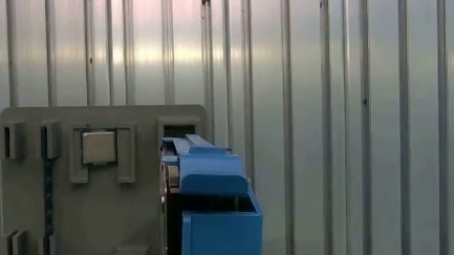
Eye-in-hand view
Q: Does the small square chip surpass 3 inches in width? True or false?
A: False.
Q: Compare the depth of the small square chip and the disk. Which is farther?
A: The small square chip.
Q: I want to know how far the fixture plate is from the camera.
A: Roughly 16.5 inches.
